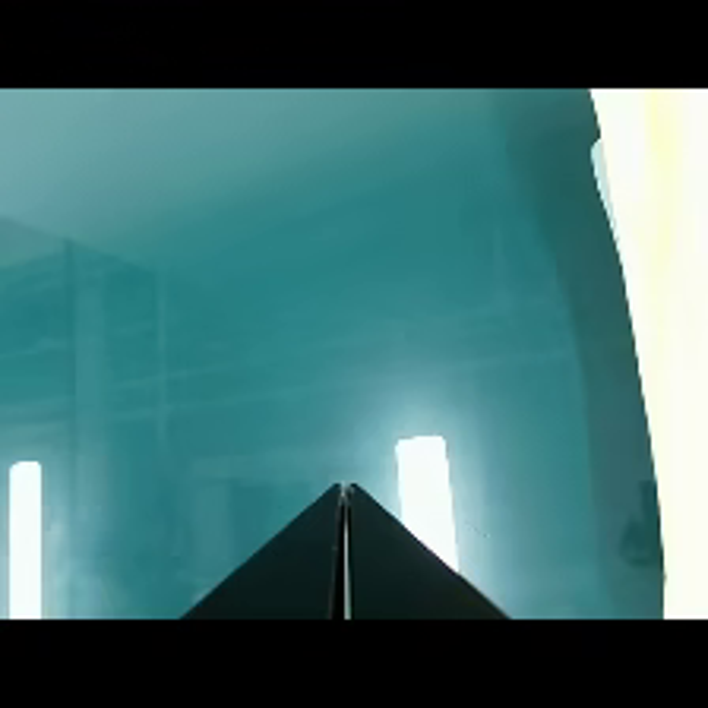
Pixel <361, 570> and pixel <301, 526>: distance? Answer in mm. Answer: around 16 millimeters
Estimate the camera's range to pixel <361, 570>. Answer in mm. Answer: around 130 millimeters
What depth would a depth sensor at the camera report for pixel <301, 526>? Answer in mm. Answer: around 141 millimeters
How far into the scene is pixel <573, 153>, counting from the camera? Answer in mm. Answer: around 384 millimeters
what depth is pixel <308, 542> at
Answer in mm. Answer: around 132 millimeters
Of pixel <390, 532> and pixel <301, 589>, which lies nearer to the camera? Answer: pixel <301, 589>
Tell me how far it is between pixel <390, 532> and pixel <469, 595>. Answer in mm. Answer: around 27 millimeters
